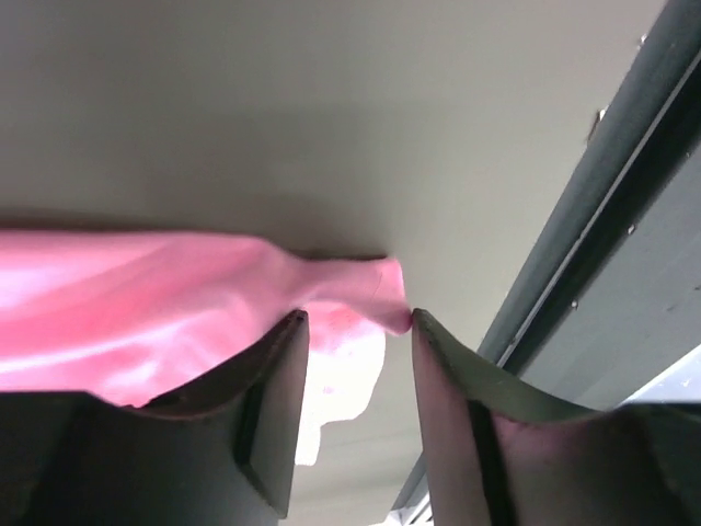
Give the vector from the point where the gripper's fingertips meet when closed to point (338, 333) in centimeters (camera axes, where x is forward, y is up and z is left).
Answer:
(1.4, -0.7, 0.7)

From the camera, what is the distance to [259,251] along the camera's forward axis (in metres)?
0.138

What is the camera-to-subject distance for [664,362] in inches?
11.44

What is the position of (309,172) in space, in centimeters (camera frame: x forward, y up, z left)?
(12.4, 2.6, 1.4)

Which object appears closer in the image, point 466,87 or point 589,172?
point 466,87

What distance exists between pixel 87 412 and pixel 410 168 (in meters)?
0.110

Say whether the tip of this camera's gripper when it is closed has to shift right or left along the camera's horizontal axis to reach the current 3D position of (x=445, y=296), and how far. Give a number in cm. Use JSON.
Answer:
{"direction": "right", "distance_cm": 3.8}

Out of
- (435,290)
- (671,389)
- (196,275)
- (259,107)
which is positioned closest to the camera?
(259,107)

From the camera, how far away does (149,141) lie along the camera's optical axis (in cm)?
10.7

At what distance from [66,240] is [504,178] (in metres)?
0.135

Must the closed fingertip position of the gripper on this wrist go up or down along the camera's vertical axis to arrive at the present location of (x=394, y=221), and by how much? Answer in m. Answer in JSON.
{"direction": "up", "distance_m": 0.033}

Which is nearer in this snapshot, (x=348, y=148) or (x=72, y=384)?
(x=348, y=148)

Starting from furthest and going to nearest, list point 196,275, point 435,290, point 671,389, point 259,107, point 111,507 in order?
point 671,389, point 435,290, point 196,275, point 259,107, point 111,507

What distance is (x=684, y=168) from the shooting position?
0.147 meters

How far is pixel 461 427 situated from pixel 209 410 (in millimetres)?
40

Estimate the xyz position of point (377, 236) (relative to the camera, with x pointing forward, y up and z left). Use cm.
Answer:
(15.0, 1.0, -0.7)

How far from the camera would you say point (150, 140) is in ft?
0.351

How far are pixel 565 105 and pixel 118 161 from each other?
0.124 meters

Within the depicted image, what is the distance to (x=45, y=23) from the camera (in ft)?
0.275

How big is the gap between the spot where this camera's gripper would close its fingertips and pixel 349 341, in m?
0.022

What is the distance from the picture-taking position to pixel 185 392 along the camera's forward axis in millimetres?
77

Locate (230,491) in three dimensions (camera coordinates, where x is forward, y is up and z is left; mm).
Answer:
(66, -35, 19)

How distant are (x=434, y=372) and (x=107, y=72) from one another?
9.8 centimetres

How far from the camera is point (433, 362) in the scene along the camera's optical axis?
98 millimetres

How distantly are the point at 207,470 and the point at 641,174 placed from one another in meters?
0.166

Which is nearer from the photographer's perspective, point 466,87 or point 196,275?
point 466,87

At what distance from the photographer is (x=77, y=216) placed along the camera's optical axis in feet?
0.394
